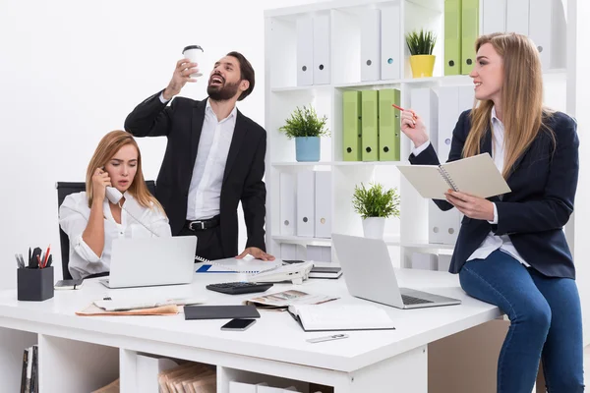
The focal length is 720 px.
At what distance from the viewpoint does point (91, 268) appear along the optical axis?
276 centimetres

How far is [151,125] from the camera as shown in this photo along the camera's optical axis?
3.42 metres

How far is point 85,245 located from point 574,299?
167cm

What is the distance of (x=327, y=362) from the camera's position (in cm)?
147

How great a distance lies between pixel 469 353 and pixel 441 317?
753mm

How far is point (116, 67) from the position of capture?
169 inches

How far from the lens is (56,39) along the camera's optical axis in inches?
155

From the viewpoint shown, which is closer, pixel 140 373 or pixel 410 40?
pixel 140 373

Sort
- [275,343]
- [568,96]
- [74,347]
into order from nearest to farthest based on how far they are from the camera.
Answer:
1. [275,343]
2. [74,347]
3. [568,96]

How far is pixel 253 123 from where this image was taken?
11.6 feet

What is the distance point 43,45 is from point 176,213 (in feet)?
4.18

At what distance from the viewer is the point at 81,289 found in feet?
7.55

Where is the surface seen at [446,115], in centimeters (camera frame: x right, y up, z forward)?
(69, 37, 329)

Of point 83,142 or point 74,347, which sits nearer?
point 74,347

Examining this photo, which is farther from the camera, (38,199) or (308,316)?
(38,199)

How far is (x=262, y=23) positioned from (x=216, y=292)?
3.46m

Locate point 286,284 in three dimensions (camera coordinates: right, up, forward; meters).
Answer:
(-0.03, -0.29, 2.40)

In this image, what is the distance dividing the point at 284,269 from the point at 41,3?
2.29 meters

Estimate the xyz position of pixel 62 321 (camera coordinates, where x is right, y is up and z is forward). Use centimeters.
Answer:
(-61, -33, 189)

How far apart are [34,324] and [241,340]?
0.71 meters

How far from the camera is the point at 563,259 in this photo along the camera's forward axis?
2271mm

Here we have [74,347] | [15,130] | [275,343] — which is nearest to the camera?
[275,343]

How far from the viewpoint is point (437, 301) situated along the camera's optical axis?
6.86ft
